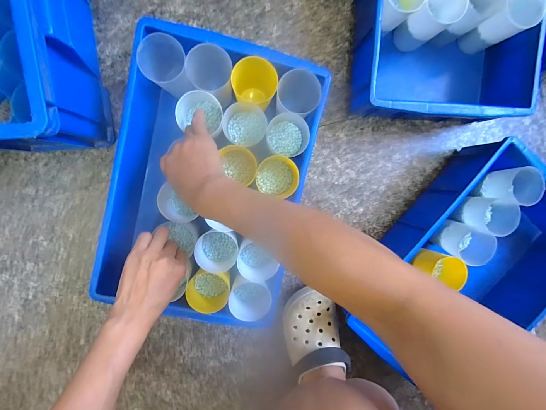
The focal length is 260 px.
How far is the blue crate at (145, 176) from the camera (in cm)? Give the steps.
Edge pixels: (236, 38), (181, 318)
Physical span ≈ 46.6 cm
Span in the image = √((236 − 181)² + (318 − 38)²) = 285 px
Distance = focal length × physical span ÷ span in the image = 260 × 46.6 ÷ 285 = 42.5 cm
